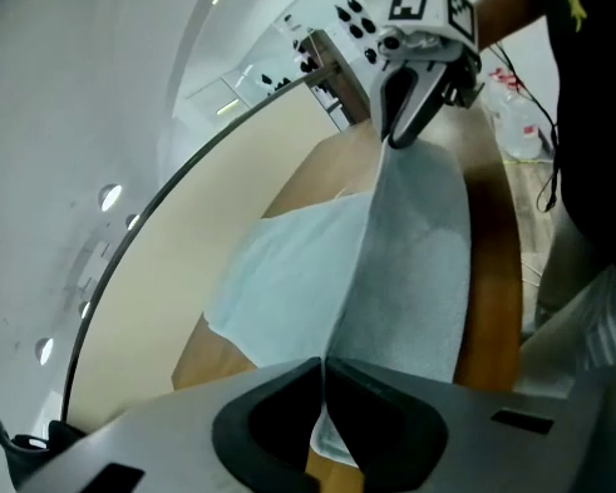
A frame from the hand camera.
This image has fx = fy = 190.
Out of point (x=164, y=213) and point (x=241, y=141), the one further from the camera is point (x=241, y=141).
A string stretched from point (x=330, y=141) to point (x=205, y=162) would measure 43.7 cm.
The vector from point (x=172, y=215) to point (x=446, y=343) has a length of 58.4 cm.
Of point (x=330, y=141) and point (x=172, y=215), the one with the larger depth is point (x=330, y=141).
